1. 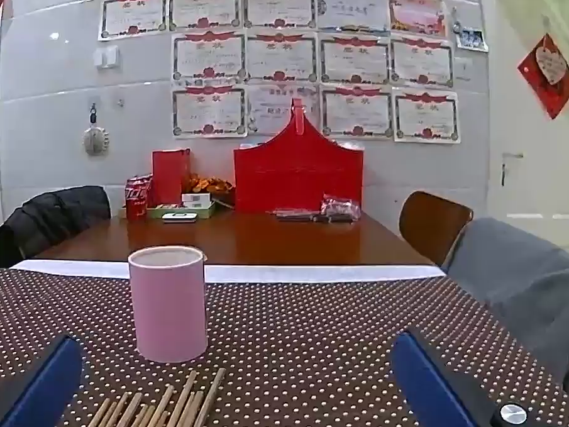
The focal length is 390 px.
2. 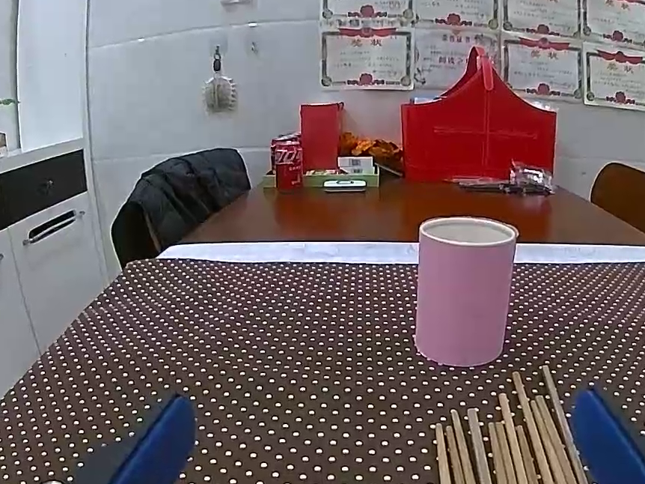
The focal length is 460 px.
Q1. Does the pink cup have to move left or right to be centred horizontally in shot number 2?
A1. Left

